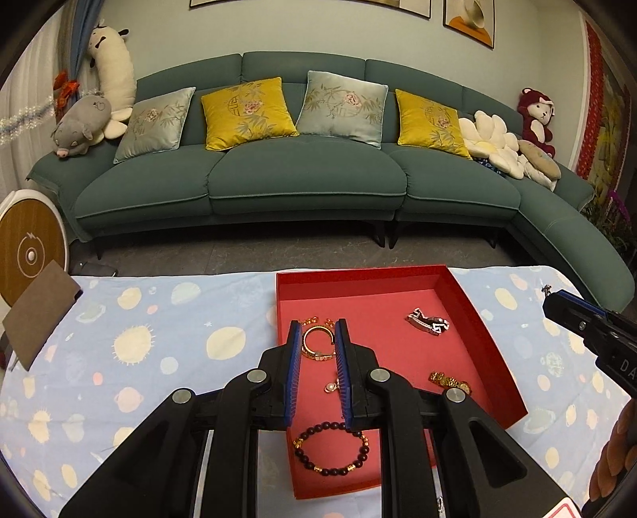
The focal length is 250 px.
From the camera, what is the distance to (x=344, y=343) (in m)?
0.099

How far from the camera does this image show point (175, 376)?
224mm

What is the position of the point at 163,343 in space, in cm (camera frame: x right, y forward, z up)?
(-19.4, 25.2, -9.4)

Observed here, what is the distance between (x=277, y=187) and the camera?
2.506 ft

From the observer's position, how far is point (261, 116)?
3.058 ft

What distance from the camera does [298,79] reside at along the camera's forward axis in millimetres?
1049

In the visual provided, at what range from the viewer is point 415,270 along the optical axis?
321 millimetres

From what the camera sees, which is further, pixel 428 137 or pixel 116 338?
pixel 428 137

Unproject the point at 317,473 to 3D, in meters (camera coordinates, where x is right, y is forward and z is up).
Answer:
(-0.003, 0.165, -0.184)

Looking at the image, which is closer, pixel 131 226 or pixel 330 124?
pixel 131 226

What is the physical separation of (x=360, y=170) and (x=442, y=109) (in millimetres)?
815

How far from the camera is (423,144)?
3.416 feet

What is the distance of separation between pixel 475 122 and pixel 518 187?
0.537 metres

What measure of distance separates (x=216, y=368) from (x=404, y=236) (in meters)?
1.094

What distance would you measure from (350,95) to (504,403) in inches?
48.85

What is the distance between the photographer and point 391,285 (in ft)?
1.086

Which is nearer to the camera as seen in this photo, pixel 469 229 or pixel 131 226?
pixel 131 226

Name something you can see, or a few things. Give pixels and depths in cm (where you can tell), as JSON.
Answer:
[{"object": "brown card", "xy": [38, 315]}, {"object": "gold watch", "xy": [449, 381], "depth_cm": 23.1}, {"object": "dark bead bracelet", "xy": [331, 448]}, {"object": "pale blue planet-print cloth", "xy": [159, 339], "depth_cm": 25.6}, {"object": "red tray", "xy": [358, 285], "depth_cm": 32.2}, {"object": "gold open ring", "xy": [317, 339]}]
